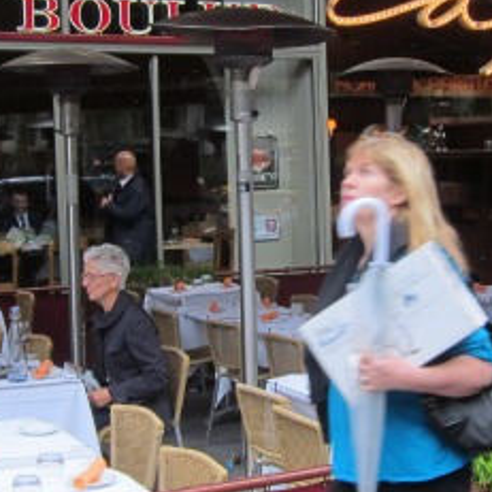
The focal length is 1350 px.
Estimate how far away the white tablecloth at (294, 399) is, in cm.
660.9
